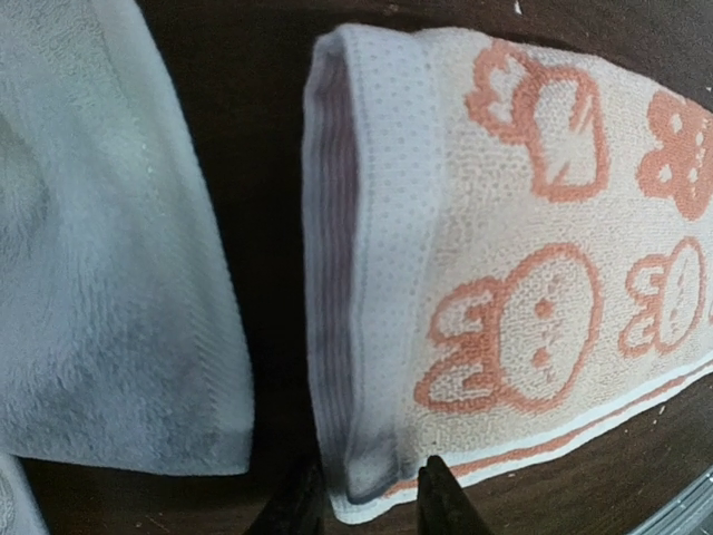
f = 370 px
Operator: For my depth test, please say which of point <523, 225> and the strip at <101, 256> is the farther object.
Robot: point <523, 225>
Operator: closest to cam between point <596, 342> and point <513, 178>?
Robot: point <513, 178>
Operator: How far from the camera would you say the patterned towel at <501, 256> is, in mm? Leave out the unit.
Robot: 88
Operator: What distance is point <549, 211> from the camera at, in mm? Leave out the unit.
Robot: 88
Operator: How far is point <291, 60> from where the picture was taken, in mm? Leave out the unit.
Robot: 73
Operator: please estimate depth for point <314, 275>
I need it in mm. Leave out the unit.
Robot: 80
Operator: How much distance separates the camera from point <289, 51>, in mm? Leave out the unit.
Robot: 72
